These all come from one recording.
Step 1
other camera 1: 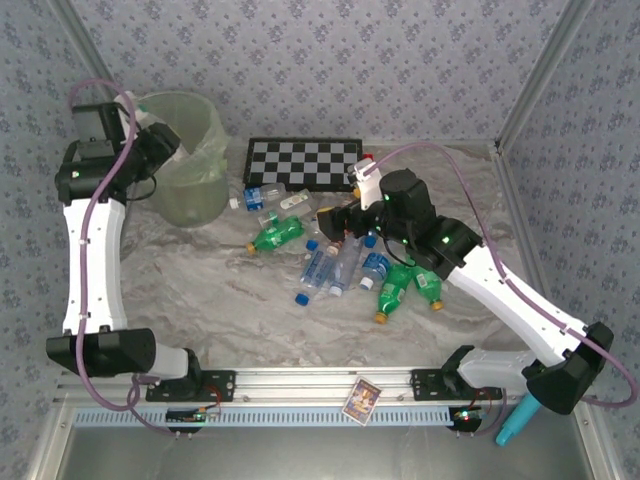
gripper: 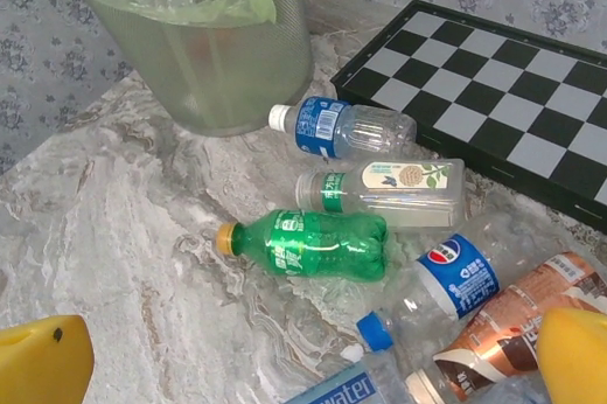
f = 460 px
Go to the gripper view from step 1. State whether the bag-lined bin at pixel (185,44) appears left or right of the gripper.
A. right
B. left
B.
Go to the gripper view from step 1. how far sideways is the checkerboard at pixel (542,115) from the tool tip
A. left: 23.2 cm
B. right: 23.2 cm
B.
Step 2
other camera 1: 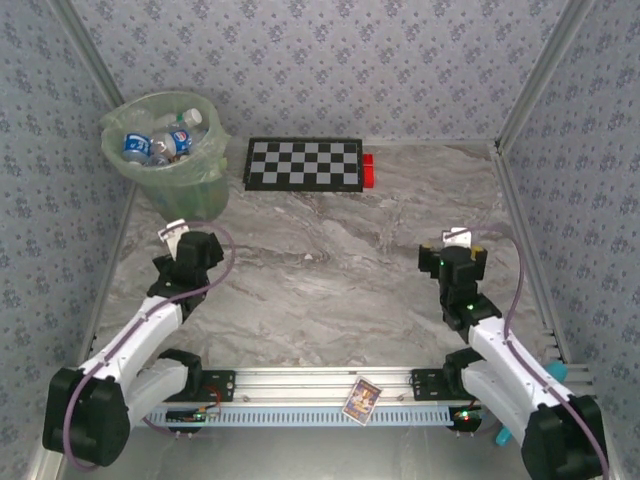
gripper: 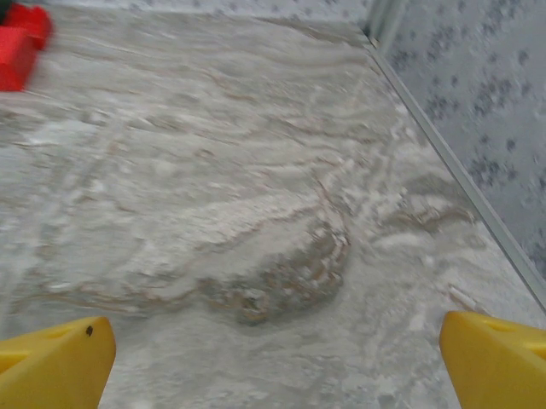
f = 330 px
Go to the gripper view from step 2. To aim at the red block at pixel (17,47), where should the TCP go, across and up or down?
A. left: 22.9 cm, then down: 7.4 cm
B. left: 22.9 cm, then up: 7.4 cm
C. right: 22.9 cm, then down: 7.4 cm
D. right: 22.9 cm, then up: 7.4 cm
B.
